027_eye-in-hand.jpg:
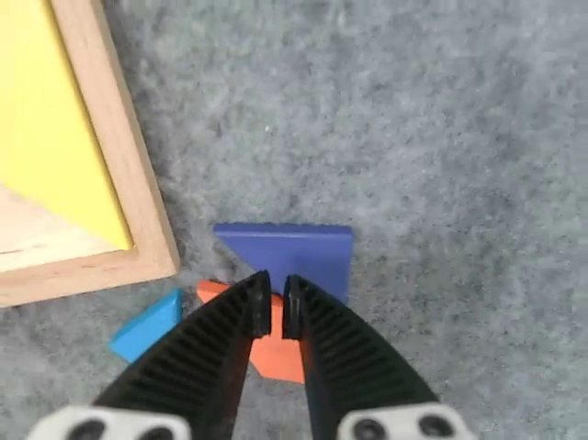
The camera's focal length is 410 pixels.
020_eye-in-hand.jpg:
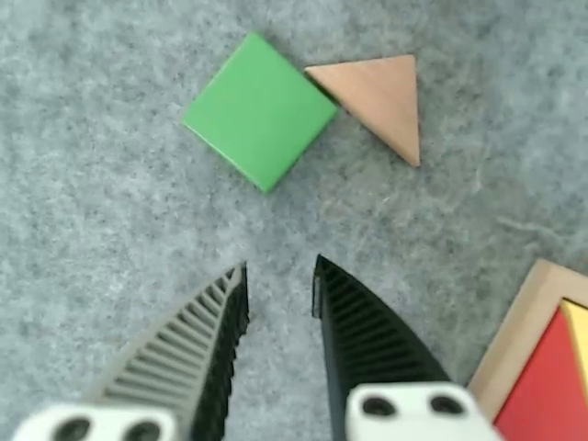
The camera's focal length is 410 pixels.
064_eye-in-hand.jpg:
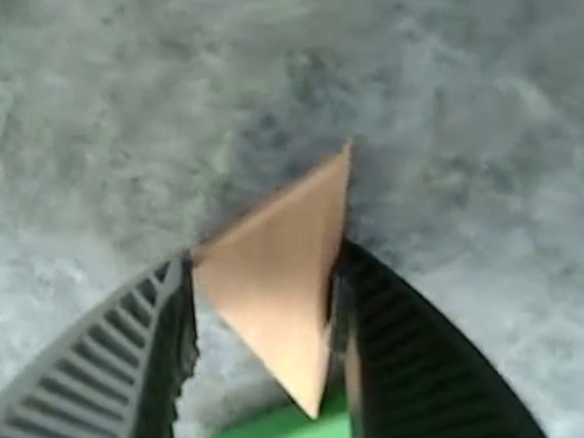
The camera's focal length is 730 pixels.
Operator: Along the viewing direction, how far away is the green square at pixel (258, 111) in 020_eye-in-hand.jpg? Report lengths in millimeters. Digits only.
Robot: 126
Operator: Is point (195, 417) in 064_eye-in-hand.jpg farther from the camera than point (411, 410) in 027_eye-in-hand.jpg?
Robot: Yes
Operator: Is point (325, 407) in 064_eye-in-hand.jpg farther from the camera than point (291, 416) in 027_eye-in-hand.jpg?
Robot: No
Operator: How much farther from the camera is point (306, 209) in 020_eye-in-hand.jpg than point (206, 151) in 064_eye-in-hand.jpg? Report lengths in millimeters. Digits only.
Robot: 27
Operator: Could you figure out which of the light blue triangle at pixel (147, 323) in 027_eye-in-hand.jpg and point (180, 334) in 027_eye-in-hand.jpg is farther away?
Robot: light blue triangle at pixel (147, 323) in 027_eye-in-hand.jpg
